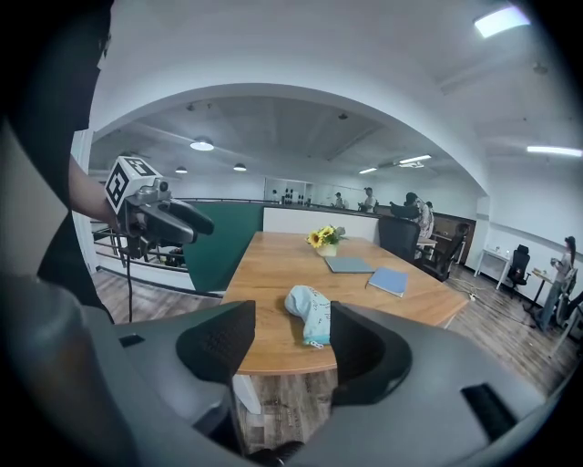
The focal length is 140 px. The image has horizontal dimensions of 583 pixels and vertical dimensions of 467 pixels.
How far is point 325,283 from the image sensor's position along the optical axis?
1.655 ft

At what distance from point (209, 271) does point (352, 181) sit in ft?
17.924

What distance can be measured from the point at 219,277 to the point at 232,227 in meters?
0.511

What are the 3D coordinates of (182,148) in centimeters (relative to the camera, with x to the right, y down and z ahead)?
(-355.5, -279.6, 332.5)

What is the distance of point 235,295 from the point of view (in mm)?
386

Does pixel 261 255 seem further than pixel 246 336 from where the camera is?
Yes

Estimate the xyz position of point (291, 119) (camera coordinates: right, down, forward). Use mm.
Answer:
(-32, -2692, 2663)

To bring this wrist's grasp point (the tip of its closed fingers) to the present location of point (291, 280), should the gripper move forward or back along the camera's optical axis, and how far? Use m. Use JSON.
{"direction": "forward", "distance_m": 0.400}

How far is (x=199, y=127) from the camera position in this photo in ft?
8.541

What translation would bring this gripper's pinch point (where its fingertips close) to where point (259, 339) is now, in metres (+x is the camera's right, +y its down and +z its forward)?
(-0.067, 0.181, 0.153)

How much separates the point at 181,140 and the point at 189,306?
14.948 ft

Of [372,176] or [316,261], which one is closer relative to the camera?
[316,261]

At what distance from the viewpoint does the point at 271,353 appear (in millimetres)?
231

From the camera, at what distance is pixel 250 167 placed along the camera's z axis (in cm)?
441.5

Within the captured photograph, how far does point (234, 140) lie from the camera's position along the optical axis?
3528 mm

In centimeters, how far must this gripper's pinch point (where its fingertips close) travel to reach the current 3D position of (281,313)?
28.9

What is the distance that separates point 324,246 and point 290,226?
0.488 metres

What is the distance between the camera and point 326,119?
2547mm

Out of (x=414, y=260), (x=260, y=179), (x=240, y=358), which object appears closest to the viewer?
(x=240, y=358)

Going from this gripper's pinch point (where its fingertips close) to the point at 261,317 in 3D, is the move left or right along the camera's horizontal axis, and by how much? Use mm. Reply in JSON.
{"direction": "left", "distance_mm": 72}

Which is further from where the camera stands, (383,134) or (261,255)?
(383,134)

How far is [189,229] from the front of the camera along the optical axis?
0.529 ft

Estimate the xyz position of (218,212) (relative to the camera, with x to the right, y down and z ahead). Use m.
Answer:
(-0.601, -0.182, 1.029)

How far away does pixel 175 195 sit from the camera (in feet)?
13.839

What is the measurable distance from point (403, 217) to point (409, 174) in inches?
179.43

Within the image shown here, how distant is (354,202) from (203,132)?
5608mm

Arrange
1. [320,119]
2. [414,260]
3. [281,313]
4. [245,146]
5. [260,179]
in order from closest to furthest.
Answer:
[281,313]
[414,260]
[320,119]
[245,146]
[260,179]
